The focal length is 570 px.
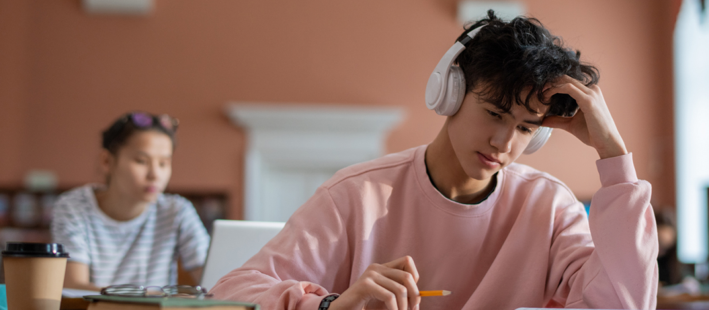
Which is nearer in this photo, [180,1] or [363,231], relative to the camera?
[363,231]

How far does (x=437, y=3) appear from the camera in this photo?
15.8ft

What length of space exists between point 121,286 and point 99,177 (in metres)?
4.09

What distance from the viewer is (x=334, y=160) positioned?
4.60 meters

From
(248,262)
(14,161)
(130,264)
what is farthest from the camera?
(14,161)

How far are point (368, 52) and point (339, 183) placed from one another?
12.4 feet

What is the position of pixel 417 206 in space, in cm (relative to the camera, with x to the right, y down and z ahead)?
(12, 10, 108)

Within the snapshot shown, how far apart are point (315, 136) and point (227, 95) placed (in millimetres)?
800

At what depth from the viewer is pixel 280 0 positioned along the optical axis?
4762 mm

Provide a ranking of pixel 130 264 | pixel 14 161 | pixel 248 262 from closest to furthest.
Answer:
pixel 248 262, pixel 130 264, pixel 14 161

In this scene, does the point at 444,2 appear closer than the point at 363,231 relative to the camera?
No

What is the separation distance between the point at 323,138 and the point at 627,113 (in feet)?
8.45

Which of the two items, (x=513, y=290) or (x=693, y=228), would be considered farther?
(x=693, y=228)

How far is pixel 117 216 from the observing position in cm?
192

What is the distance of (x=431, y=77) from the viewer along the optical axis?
1.08 metres

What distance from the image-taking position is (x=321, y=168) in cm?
469

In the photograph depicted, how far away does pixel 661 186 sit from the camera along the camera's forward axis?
479 centimetres

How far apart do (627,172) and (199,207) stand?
387cm

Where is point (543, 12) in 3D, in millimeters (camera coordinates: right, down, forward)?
(1598, -1202, 4805)

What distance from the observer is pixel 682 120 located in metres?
4.57

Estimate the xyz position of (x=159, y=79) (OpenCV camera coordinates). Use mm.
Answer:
(-1581, -617, 4625)

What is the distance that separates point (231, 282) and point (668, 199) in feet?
15.7

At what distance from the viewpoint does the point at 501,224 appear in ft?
3.59
